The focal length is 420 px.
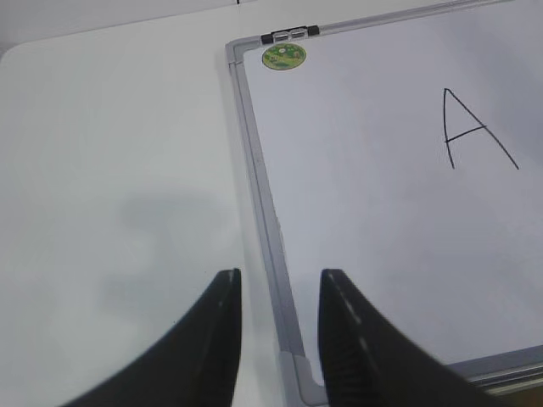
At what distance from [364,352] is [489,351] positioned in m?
0.268

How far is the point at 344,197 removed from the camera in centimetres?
38.6

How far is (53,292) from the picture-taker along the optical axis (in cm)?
36.1

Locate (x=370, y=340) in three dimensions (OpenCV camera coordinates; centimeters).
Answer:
(1.9, 2.9, 8.1)

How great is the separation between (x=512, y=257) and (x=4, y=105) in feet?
1.908

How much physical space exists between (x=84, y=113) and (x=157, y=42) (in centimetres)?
15.3

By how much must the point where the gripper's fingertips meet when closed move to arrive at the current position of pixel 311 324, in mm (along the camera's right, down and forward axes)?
(28, 67, 197)

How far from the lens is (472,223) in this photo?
357mm

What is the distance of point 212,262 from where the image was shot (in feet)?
1.199

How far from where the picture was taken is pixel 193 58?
21.81 inches

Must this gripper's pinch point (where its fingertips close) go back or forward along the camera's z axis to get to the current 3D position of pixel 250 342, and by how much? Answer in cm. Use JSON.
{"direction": "forward", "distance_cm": 19.9}

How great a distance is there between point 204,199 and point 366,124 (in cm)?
18.7

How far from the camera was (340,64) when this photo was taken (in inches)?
19.83

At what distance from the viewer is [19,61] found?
0.585 m

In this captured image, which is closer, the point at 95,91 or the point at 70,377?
the point at 70,377

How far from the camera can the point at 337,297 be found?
0.321 ft

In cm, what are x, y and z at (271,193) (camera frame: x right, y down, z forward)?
(0.0, 0.4, 39.9)

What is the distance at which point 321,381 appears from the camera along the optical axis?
0.956 feet

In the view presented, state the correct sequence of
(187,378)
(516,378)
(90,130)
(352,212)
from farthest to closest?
(90,130)
(352,212)
(516,378)
(187,378)

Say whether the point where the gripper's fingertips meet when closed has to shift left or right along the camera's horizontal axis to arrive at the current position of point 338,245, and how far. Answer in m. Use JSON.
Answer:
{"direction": "right", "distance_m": 0.055}

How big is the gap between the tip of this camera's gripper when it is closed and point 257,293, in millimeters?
229

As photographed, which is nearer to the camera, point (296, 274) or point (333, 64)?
point (296, 274)

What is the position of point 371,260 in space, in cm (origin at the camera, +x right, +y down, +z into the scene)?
(8.2, 5.8, 34.4)

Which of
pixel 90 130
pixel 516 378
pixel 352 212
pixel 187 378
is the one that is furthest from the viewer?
pixel 90 130

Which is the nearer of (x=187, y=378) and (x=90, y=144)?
(x=187, y=378)

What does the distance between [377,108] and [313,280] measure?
0.214 m

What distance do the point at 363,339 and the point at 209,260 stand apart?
29.6 centimetres
